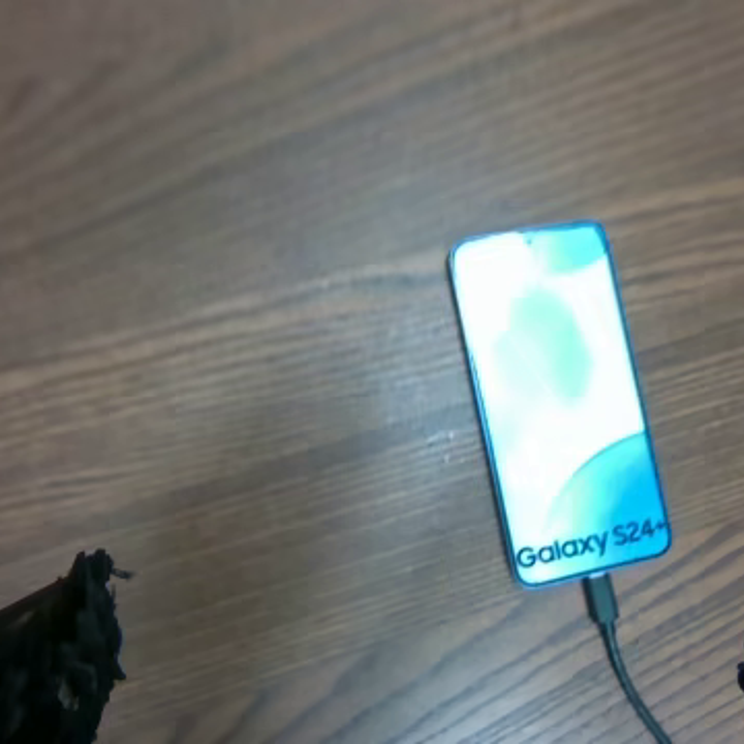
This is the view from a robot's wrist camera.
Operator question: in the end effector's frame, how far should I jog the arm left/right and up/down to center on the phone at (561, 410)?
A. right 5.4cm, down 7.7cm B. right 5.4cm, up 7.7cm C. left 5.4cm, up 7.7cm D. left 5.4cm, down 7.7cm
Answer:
A
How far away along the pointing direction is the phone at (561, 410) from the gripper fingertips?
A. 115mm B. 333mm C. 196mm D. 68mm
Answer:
C
